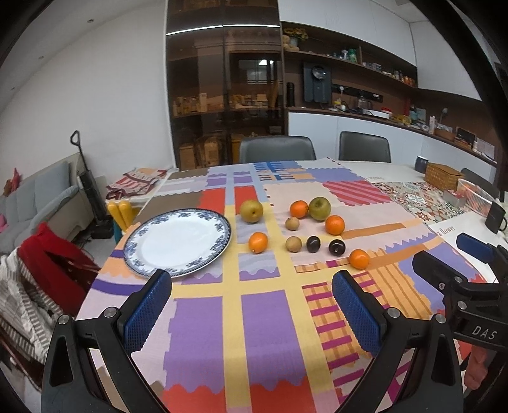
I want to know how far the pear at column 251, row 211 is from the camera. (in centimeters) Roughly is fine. 39
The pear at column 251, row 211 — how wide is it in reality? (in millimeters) 49
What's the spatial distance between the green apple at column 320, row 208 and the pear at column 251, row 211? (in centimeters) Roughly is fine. 14
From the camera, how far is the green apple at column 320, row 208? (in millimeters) 385
